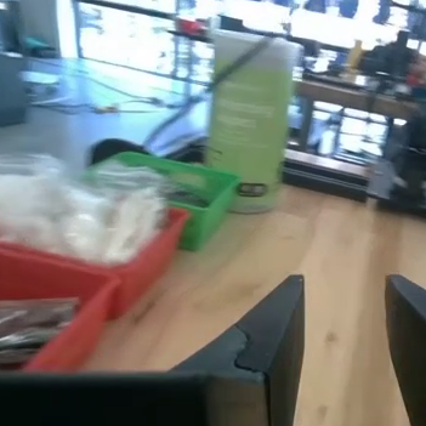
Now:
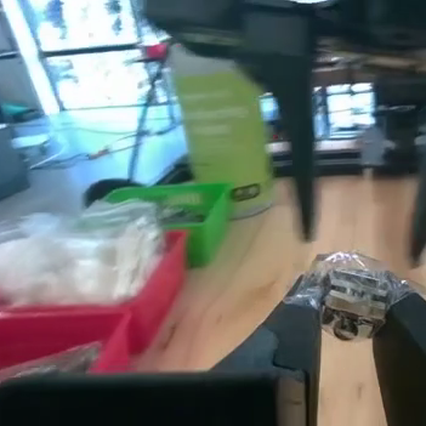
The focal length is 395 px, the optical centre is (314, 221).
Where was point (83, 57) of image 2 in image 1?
[114, 12]
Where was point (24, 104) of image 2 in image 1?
[44, 41]
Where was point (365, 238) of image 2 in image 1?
[356, 264]
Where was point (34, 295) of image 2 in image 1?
[23, 235]
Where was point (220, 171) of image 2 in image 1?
[232, 163]
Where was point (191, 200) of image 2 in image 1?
[196, 183]
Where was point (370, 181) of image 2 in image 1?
[372, 211]
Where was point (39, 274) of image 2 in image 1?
[34, 216]
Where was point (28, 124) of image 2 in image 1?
[43, 61]
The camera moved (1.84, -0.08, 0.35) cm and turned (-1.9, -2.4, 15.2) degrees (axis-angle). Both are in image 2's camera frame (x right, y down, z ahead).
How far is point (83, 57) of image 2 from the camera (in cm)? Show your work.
Same point in image 1: (114, 12)
Lens distortion: small
Without the rotation = (114, 12) rotated by (1.9, 2.4, -15.2) degrees = (83, 58)
Shift in y = 58 − 57 = 1 px, too small to triangulate
Depth by eye ≈ 419.0 cm
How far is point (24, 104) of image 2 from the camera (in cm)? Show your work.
Same point in image 1: (44, 41)
Lens distortion: small
Without the rotation = (44, 41) rotated by (1.9, 2.4, -15.2) degrees = (26, 105)
Shift in x = 26 − 24 = 2 px, too small to triangulate
Depth by eye ≈ 396.1 cm
